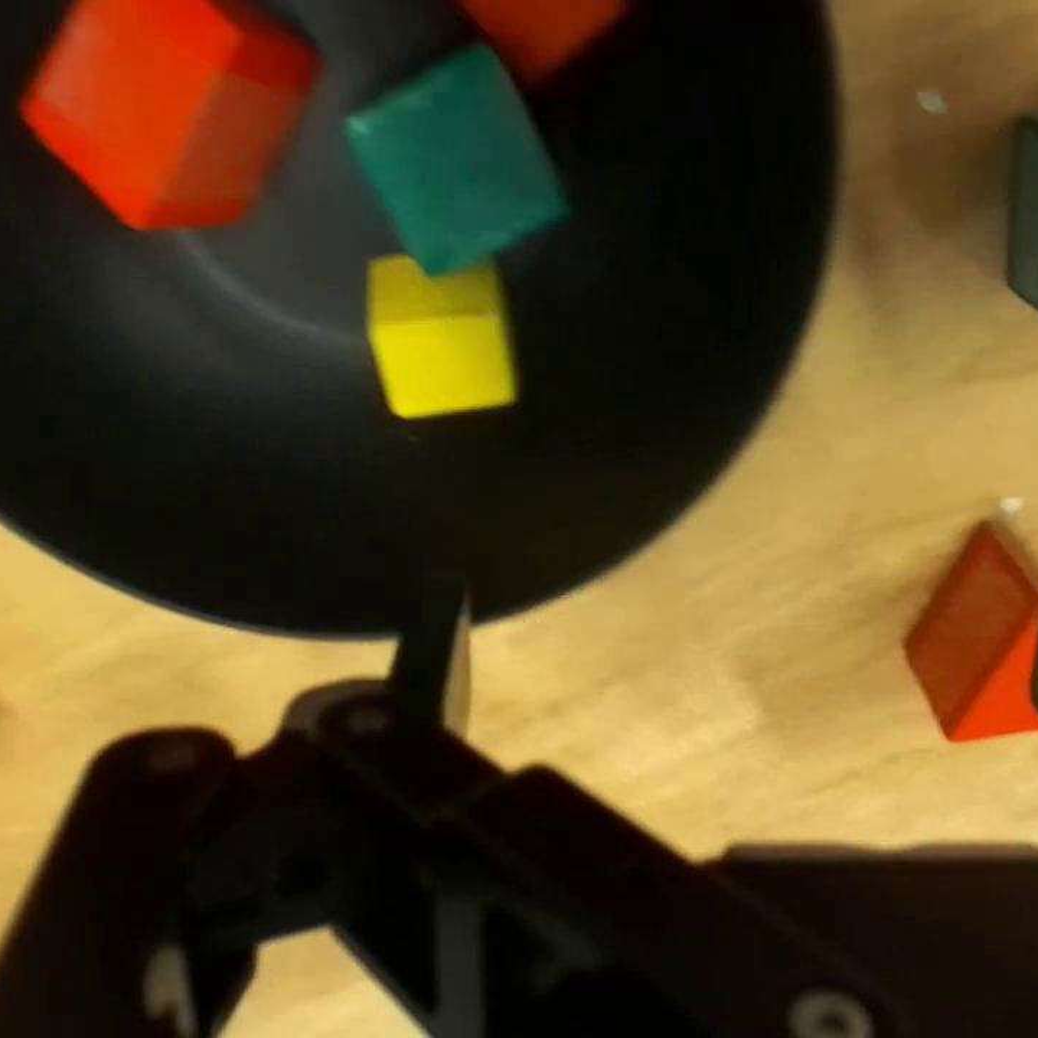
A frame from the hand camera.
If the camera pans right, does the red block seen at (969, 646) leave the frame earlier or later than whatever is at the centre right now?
Later
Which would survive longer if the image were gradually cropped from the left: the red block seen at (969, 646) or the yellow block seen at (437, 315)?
The red block
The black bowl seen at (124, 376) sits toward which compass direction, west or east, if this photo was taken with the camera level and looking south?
East
